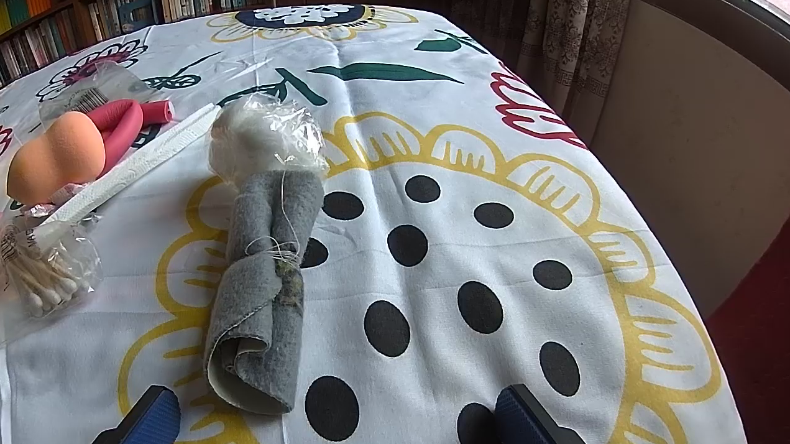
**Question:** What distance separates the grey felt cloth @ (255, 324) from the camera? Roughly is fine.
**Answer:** Estimated at 4 in.

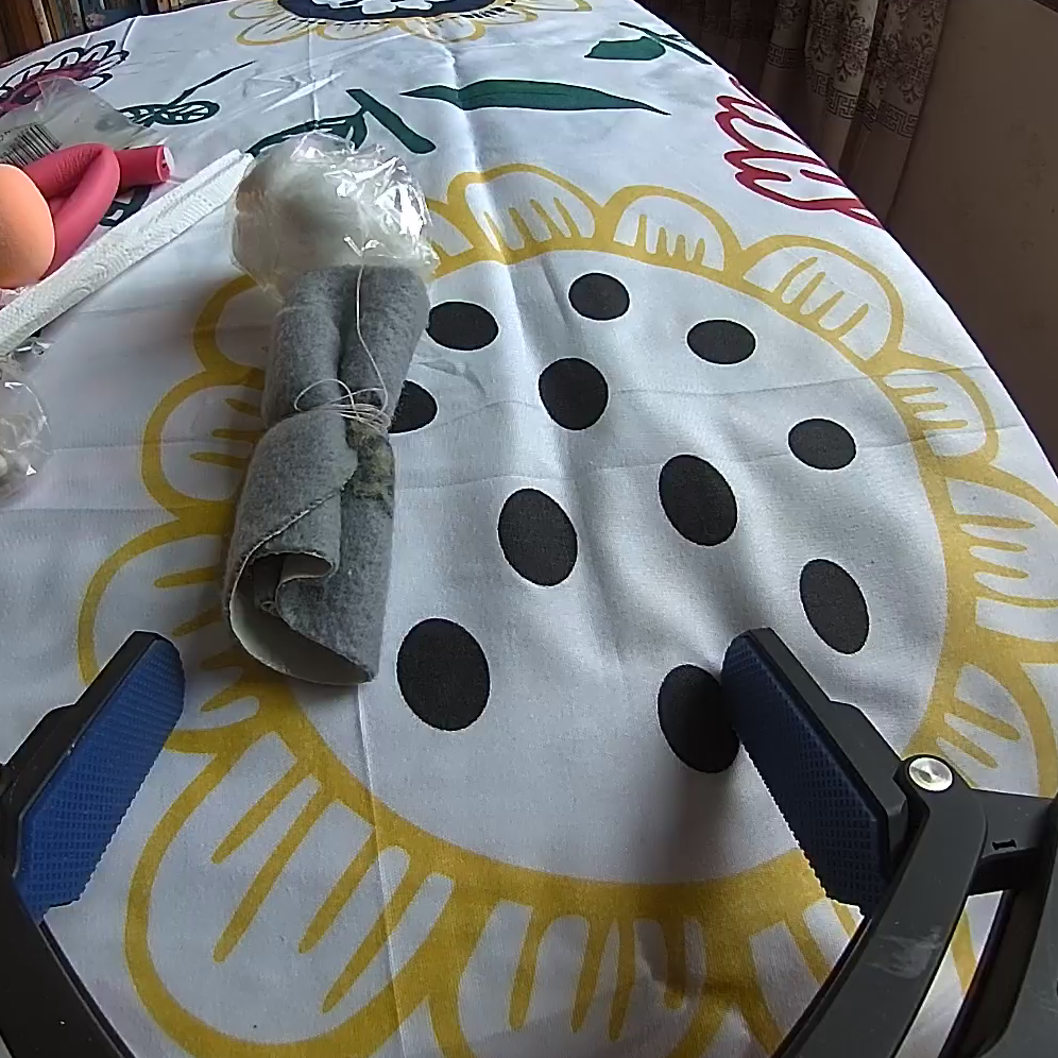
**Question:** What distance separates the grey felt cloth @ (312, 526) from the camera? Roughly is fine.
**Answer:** Estimated at 4 in.

